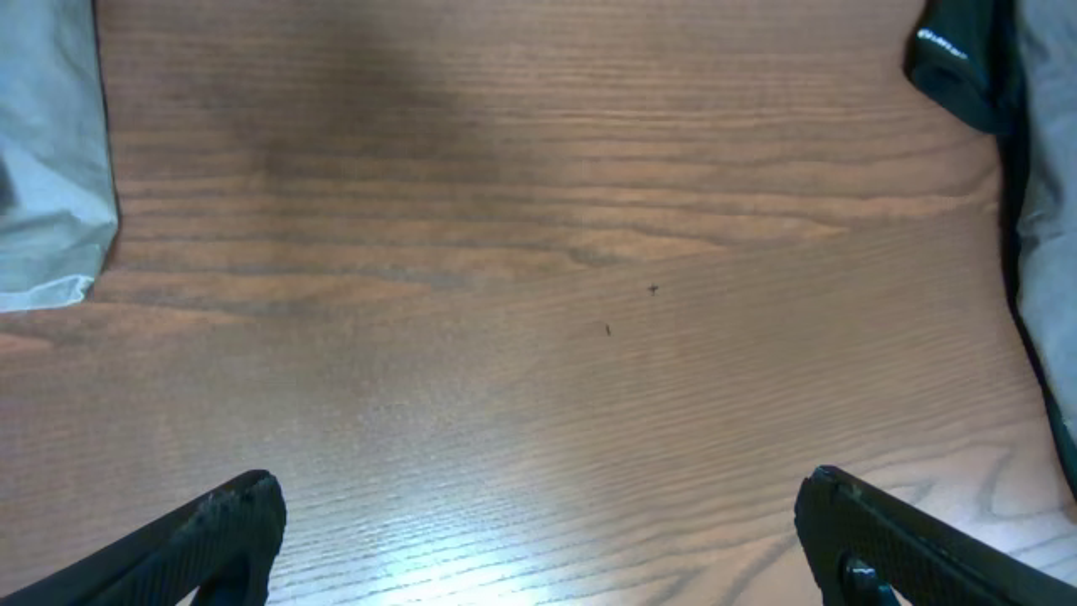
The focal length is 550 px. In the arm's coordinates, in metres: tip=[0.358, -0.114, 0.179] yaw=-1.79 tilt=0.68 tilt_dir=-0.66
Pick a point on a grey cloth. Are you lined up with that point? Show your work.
Grey cloth: at (58, 199)
Going straight down, the gripper lands at: (416, 421)
Gap right in the picture ~ -0.153 m
Gap up in the picture ~ 0.093 m
Picture right, in the arm's axes = (cos(yaw), sin(yaw)) = (cos(-1.79), sin(-1.79)) = (-0.217, -0.976)
Picture up, in the arm's axes = (-sin(yaw), cos(yaw)) = (0.976, -0.217)
Move = gap right * picture right + gap up * picture up = -0.153 * (-0.217, -0.976) + 0.093 * (0.976, -0.217) = (0.124, 0.129) m
New position = tip + move = (0.358, -0.114) + (0.124, 0.129) = (0.482, 0.015) m
Distance to move = sqrt(0.124**2 + 0.129**2) = 0.179 m
Lined up (within 0.02 m)? 0.179 >= 0.02, so no
